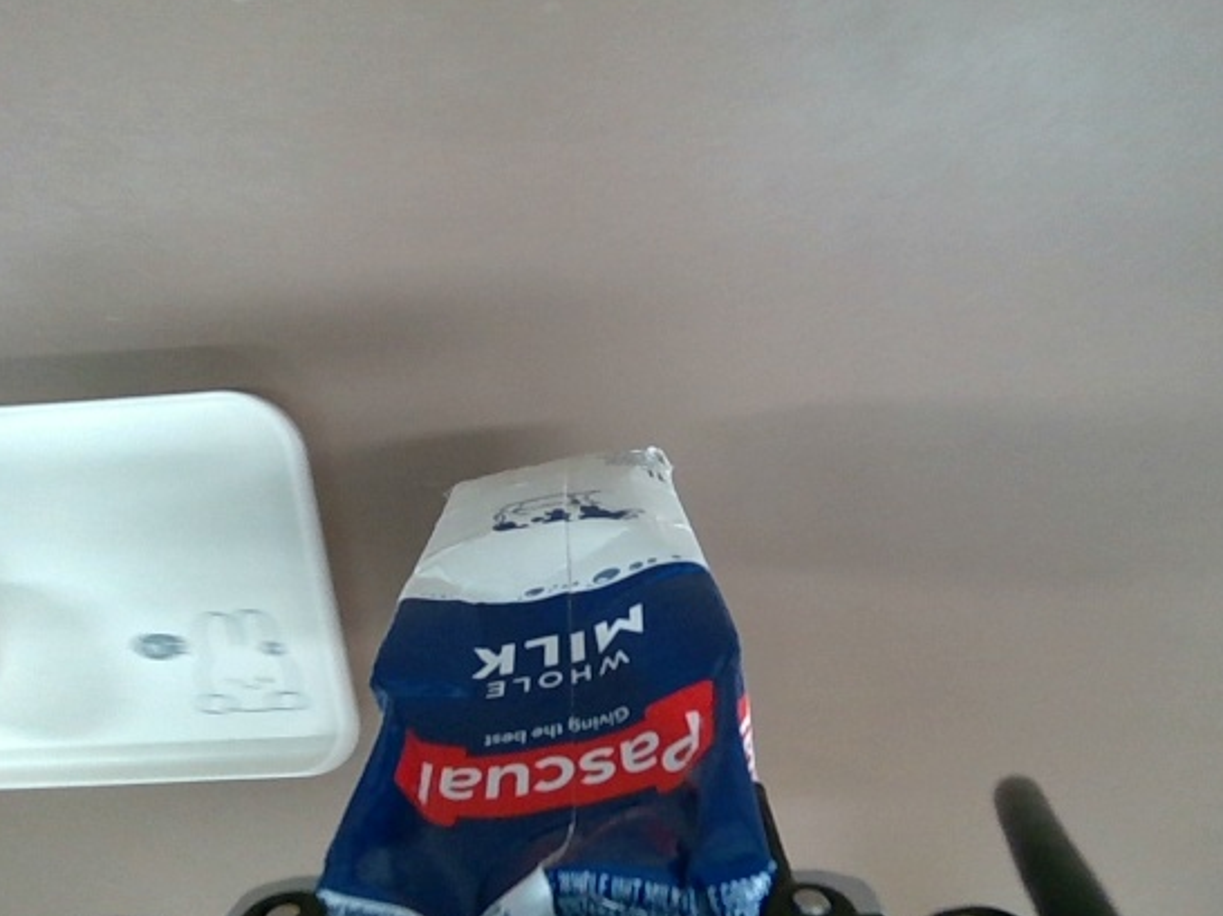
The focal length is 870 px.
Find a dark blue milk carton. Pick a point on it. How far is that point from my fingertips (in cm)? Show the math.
Where the fingertips would meet: pixel (568, 820), depth ≈ 16.4 cm
Dark blue milk carton: pixel (547, 847), depth ≈ 11.4 cm
Ahead = object depth − fingertip depth = 11.4 − 16.4 = -5.0 cm
Right of the fingertips ≈ 0.0 cm
Down from the fingertips ≈ -1.5 cm
Distance = √(ahead² + right² + down²) = √((-5.0)² + 0.0² + (-1.5)²) = 5.2 cm
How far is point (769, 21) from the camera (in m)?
0.362
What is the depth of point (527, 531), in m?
0.222
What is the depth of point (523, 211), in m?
0.391
